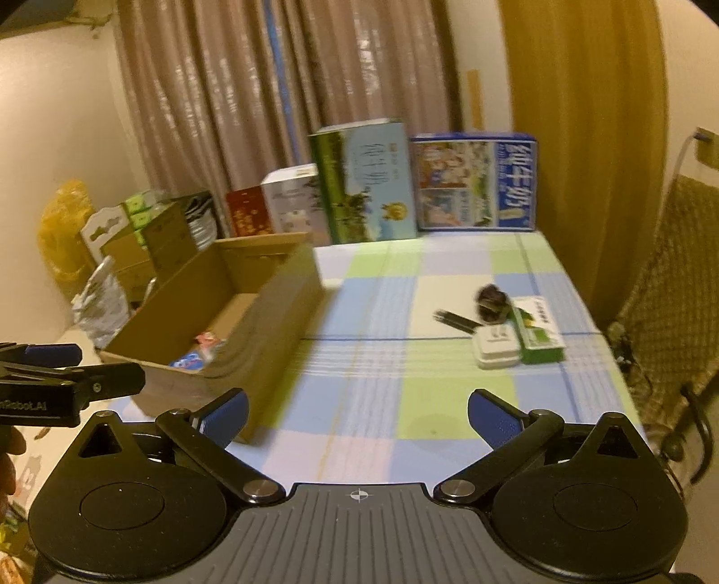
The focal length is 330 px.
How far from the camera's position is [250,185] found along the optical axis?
5.528 feet

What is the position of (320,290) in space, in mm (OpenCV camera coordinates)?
(-72, -38, 615)

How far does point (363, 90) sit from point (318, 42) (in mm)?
336

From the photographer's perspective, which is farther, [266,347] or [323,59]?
[323,59]

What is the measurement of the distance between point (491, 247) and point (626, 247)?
54.0 cm

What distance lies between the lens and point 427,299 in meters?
0.573

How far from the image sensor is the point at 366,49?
1.168 meters

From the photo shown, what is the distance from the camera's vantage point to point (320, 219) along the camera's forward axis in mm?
760

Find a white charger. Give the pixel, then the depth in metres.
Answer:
(494,346), 0.422 metres

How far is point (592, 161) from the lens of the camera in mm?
655

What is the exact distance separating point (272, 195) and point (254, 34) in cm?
121.0

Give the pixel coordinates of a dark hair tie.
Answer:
(491, 300)

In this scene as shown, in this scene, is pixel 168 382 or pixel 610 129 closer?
pixel 168 382

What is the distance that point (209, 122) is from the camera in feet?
4.741

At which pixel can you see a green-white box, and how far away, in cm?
(538, 329), 42.3 cm

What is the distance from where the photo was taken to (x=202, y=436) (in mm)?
73

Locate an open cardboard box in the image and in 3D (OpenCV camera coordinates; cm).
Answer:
(270,310), at (-11.9, -0.1, 43.9)

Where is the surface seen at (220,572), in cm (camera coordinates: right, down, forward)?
(-2.0, 3.8, 3.5)

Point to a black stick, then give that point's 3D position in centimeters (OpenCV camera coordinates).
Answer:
(455, 320), at (14.8, 1.4, 50.4)

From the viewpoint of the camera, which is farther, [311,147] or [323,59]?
[323,59]

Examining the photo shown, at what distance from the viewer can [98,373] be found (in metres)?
0.135

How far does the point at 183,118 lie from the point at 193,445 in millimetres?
2013
